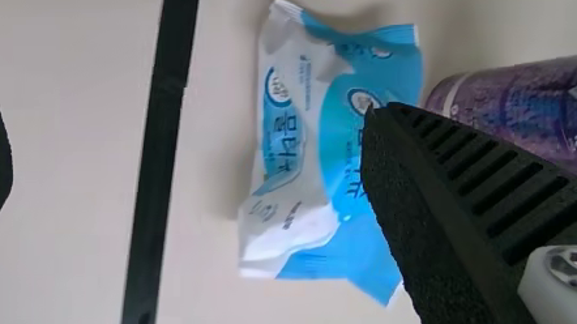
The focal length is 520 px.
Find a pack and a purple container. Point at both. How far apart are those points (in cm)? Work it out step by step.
Pack: pixel (333, 153), depth ~ 23.0 cm
Purple container: pixel (548, 107), depth ~ 22.2 cm
Gap across the image ~ 9.5 cm
Depth gap = 23.0 - 22.2 = 0.8 cm
Total distance = sqrt(gap across the image**2 + depth gap**2) = sqrt(9.5**2 + 0.8**2) = 9.5 cm
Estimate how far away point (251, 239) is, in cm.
23.8
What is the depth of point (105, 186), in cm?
26.7
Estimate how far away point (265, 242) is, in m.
0.235
